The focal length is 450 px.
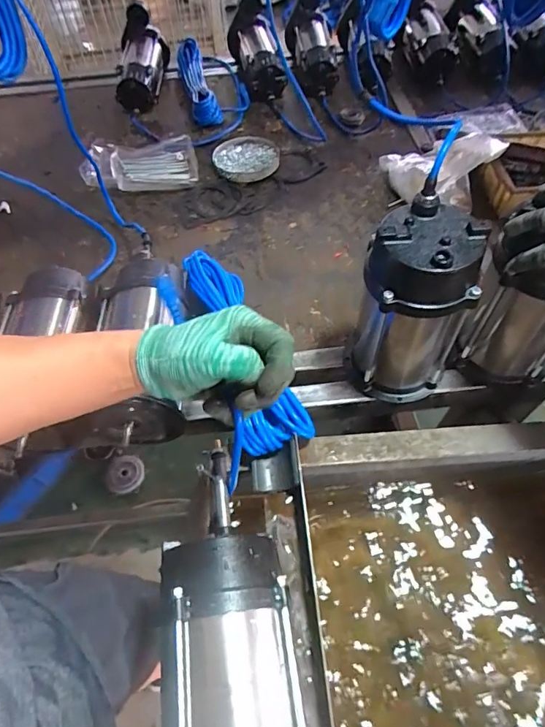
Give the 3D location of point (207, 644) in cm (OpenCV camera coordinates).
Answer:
(-5.4, 22.9, 37.6)

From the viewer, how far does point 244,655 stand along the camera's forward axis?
0.372 meters

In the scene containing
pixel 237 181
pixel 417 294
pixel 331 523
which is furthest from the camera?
pixel 237 181

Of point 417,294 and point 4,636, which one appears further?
point 417,294

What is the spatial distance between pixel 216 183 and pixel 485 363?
0.620 metres

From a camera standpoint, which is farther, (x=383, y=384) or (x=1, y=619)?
(x=383, y=384)

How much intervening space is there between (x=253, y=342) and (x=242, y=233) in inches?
21.55

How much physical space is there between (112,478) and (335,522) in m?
0.934

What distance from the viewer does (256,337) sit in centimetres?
36.6

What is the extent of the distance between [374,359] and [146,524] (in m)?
0.996

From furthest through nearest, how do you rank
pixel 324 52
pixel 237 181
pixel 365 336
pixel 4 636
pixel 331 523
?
pixel 324 52
pixel 237 181
pixel 331 523
pixel 365 336
pixel 4 636

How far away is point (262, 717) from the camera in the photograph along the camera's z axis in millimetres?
359

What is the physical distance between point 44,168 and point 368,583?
1.005 metres

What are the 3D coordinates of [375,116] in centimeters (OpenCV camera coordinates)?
(23.1, -55.6, 102.3)

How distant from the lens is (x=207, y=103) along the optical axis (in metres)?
1.021

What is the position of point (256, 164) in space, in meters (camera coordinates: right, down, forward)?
(-0.034, -0.414, 0.936)

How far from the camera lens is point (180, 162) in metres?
0.962

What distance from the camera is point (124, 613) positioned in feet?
1.838

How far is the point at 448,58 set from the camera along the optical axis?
3.441 feet

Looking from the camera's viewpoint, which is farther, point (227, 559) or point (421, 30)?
point (421, 30)

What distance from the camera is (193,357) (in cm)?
35.0

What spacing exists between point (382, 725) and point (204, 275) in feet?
2.136

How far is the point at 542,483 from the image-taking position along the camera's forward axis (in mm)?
696
